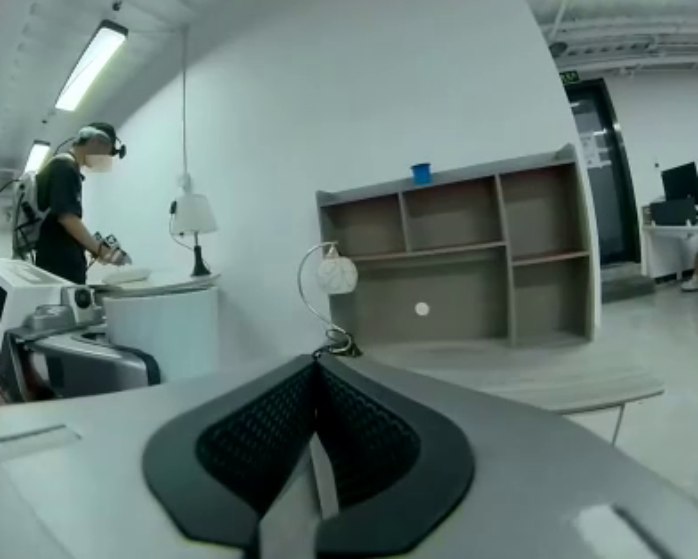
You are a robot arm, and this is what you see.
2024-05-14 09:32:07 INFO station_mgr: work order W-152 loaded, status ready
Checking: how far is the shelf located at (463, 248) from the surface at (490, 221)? The 3D distance between the shelf located at (463, 248) and the surface at (490, 221) comes to 18.5 centimetres.
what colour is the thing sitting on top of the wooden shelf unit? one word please blue
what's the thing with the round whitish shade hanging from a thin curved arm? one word lamp
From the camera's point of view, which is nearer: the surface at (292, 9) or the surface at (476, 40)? Checking the surface at (292, 9) against the surface at (476, 40), the one with less depth is the surface at (476, 40).
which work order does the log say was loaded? work order W-152
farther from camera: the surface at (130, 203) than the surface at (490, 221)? yes
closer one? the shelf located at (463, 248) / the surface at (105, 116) Out of the shelf located at (463, 248) and the surface at (105, 116), closest to the camera is the shelf located at (463, 248).
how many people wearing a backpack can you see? there's one person wearing a backpack.
